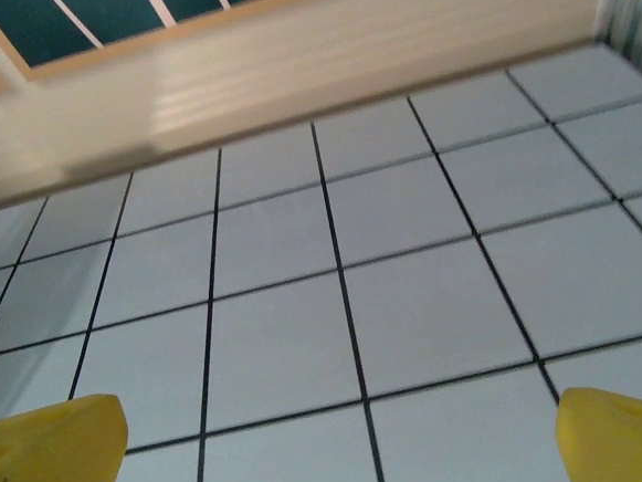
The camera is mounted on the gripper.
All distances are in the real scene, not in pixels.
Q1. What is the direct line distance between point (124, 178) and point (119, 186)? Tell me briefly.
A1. Approximately 12 millimetres.

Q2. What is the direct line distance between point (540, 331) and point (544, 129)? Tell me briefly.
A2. Approximately 195 millimetres.

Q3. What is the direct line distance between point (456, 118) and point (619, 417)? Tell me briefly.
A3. Approximately 367 millimetres.

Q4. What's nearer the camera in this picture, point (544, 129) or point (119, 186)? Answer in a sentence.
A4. Point (544, 129) is closest.

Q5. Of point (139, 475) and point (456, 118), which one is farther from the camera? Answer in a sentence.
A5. Point (456, 118) is the more distant one.

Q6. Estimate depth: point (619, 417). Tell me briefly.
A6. 72 millimetres, roughly.

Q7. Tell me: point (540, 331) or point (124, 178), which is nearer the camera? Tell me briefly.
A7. Closer: point (540, 331)

